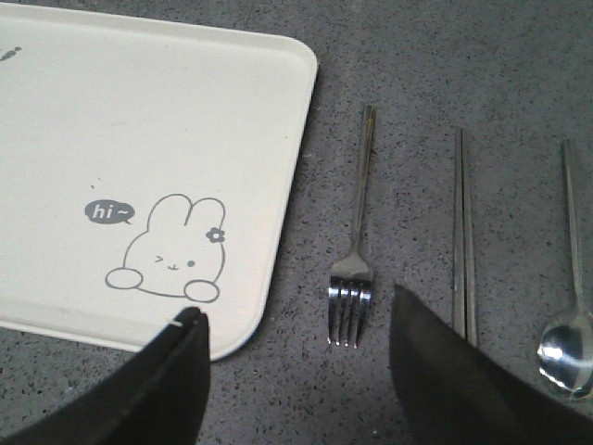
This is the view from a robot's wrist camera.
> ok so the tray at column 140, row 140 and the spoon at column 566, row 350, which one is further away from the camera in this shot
The tray sits farther back.
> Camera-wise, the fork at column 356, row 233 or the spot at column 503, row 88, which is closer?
That's the fork at column 356, row 233.
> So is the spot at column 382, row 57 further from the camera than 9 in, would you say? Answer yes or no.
Yes
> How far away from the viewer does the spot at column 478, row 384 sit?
About 3.0 in.
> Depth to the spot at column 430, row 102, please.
Estimated at 13.9 in.
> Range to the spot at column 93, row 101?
Depth: 13.7 in.
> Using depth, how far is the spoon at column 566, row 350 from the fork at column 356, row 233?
Approximately 5.1 in.
